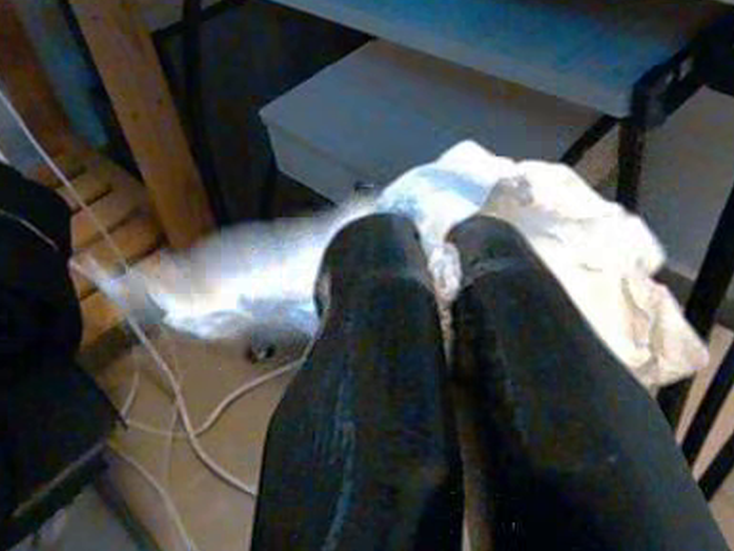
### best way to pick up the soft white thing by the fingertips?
Pinch a loose fold and lift it slowly so it doesn't snag the nearby cables.

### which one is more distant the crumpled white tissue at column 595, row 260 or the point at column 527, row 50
The point at column 527, row 50

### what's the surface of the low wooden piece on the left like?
parallel slats with gaps

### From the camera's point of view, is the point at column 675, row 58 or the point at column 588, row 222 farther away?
The point at column 675, row 58

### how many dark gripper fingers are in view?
two

